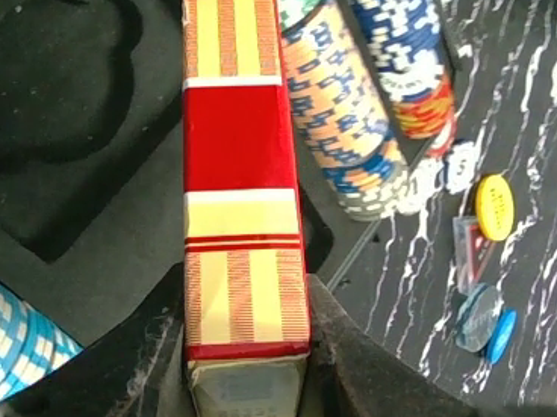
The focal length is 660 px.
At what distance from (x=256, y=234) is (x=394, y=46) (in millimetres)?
189

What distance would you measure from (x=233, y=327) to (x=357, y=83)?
168 mm

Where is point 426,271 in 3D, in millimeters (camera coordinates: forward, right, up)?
(474, 106, -45)

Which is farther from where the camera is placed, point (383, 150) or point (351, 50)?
point (383, 150)

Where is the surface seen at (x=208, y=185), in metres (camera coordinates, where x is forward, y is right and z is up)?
(0.116, -0.012, 0.004)

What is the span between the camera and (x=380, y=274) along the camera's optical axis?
1.417 ft

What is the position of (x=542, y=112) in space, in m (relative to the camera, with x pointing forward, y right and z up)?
(0.549, 0.220, 0.080)

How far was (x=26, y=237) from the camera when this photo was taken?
19.8 cm

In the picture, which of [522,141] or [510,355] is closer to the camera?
[522,141]

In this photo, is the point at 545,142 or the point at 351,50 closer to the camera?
the point at 351,50

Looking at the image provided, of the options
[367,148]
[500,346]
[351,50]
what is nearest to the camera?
[351,50]

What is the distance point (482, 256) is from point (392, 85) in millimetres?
258

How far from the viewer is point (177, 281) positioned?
12.2 cm

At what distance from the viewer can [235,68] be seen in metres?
0.129

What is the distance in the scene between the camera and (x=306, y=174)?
0.891ft

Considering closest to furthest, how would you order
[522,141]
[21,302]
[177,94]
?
[21,302] → [177,94] → [522,141]

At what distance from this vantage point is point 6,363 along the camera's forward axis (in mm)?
177

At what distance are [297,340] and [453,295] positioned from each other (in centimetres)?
43.8

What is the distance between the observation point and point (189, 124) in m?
0.122

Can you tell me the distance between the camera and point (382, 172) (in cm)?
28.4

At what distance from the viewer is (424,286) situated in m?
0.477

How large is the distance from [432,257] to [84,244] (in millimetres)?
321

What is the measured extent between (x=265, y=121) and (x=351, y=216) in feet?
0.600
